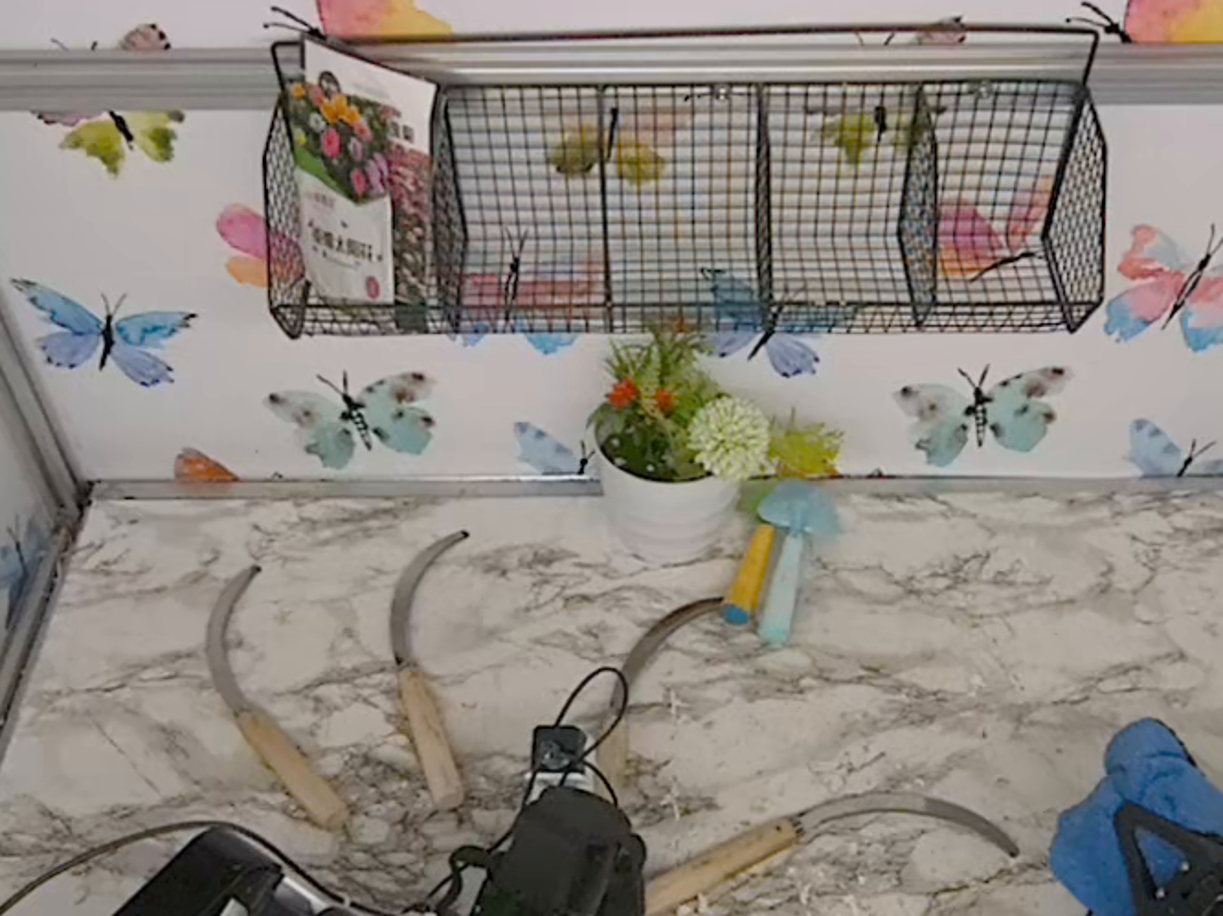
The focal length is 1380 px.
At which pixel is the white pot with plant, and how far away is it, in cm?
(682, 454), 107.1 cm
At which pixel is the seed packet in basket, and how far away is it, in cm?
(355, 129), 89.5 cm
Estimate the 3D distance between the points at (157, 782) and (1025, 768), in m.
0.654
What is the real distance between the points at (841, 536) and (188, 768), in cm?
56.9
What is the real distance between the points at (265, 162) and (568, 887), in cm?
50.9
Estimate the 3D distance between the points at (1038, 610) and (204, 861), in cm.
78.4
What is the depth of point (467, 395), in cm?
116.2
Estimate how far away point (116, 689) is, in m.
1.097
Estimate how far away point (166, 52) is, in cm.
95.9
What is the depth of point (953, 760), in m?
1.055
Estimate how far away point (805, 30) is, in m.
0.912
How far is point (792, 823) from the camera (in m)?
1.004
